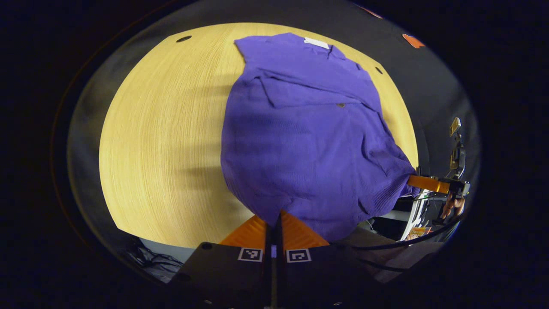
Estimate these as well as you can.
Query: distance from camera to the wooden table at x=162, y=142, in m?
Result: about 0.178 m
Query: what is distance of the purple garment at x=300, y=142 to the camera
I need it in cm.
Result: about 22.6 cm
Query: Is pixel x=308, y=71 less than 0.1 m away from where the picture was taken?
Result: no
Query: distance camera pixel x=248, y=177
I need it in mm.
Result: about 198 mm
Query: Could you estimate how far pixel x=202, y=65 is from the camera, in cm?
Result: about 20.2 cm
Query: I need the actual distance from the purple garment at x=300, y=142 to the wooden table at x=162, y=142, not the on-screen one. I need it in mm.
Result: about 242 mm
